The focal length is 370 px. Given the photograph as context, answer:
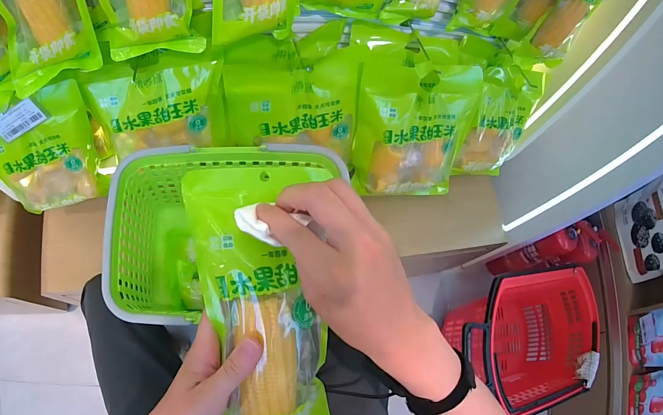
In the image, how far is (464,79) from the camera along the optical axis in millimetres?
567

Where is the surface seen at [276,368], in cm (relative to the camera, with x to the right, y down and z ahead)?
(-4.0, 12.8, 27.1)

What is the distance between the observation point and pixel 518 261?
1197mm

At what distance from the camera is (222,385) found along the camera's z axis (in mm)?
241

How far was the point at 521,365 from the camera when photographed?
3.756ft

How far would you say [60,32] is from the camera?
301 mm

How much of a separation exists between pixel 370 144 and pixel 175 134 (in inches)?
12.84

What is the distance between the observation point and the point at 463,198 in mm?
886

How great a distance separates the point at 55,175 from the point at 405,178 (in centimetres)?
62.9

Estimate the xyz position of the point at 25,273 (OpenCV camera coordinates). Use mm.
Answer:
(-717, 142, 632)

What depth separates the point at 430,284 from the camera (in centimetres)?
126.1

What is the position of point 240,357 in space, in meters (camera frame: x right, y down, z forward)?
(-0.065, 0.112, 0.251)

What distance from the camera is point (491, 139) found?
2.393ft

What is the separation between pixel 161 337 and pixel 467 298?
4.006ft

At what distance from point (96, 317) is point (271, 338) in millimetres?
408

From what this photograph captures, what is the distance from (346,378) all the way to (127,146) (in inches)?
20.51

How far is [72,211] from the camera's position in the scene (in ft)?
2.177
